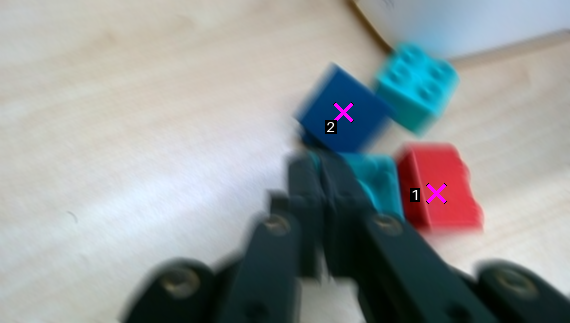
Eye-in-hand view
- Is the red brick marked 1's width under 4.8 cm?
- yes
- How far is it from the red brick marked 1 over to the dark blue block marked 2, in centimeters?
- 4.7 cm
